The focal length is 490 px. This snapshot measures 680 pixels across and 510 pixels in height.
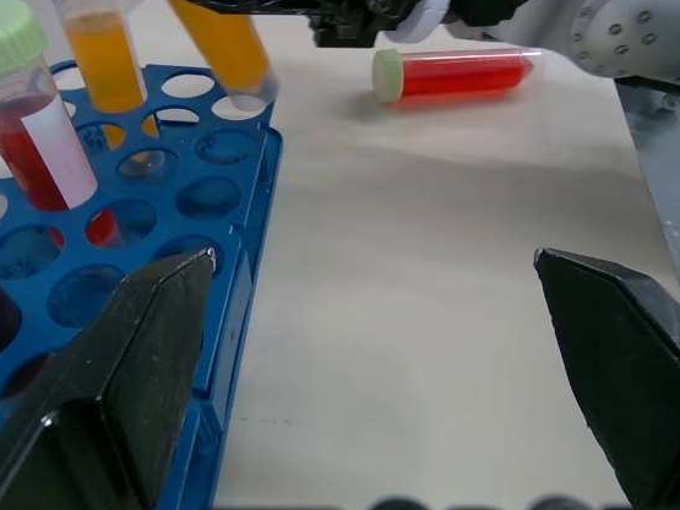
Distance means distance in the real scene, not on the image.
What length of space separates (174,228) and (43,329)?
5.7 centimetres

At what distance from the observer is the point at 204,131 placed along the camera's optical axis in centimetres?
23.2

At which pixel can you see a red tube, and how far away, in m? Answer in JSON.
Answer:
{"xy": [460, 74], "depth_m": 0.322}

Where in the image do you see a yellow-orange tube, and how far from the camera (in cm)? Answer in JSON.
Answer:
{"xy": [98, 38], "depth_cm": 21.4}

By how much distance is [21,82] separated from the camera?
0.15 m

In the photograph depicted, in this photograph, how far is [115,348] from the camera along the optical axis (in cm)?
6.3

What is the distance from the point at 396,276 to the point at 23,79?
6.61 inches

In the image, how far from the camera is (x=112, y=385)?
0.06 metres

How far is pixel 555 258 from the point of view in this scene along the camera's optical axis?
3.69 inches

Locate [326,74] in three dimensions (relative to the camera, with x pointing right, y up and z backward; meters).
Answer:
(-0.010, 0.133, -0.353)

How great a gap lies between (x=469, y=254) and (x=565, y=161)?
108 mm

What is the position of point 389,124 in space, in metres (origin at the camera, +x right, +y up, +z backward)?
(0.032, 0.086, -0.316)

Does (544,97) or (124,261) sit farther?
(544,97)

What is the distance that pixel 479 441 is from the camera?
7.26 inches

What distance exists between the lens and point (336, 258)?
9.54 inches

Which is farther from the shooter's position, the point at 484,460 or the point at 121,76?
the point at 121,76

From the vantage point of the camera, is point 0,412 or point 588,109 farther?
point 588,109

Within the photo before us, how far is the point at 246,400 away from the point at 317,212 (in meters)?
0.11

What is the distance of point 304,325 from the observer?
0.22 m
